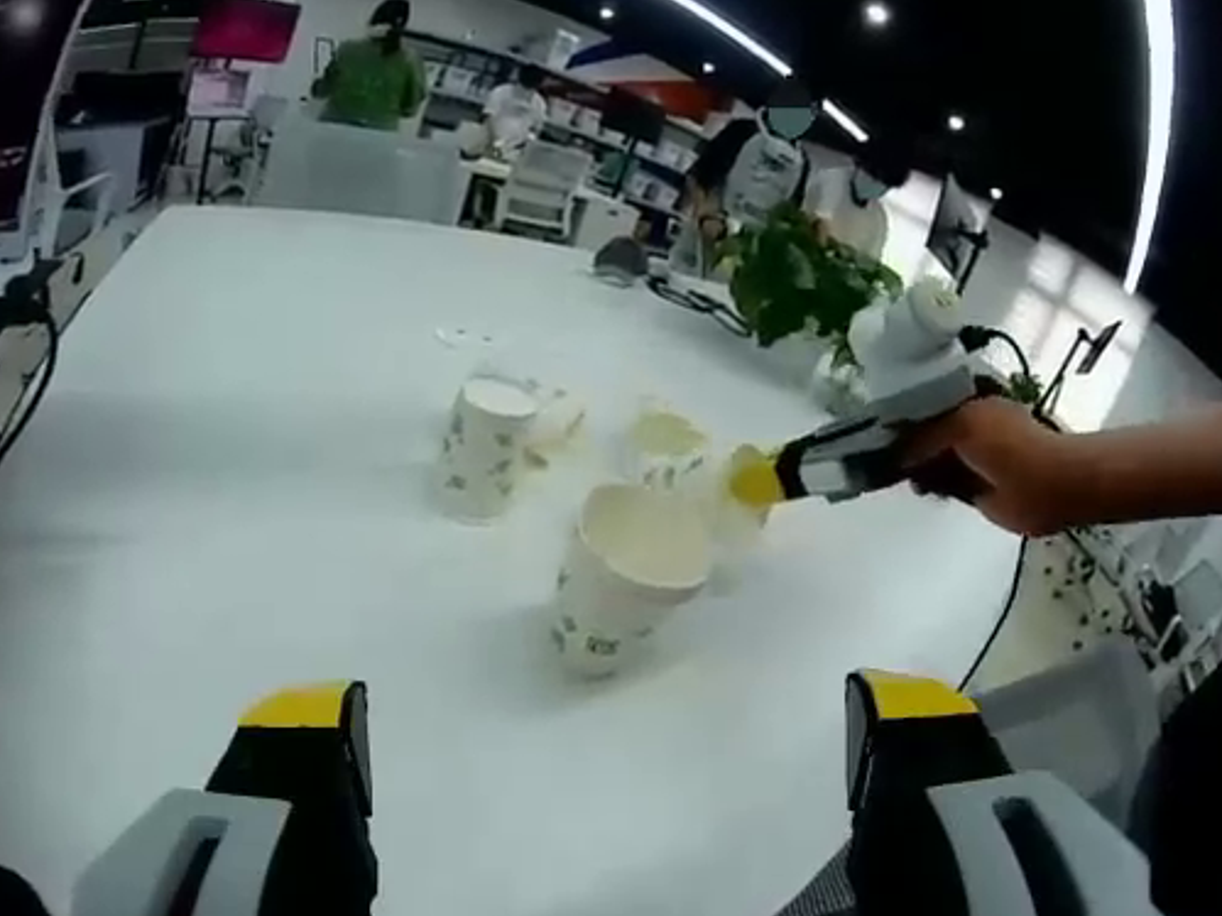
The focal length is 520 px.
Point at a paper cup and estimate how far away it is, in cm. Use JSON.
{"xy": [495, 412], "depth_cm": 31.7}
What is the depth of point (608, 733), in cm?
25.2
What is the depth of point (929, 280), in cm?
23.9
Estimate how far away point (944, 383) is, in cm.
24.6
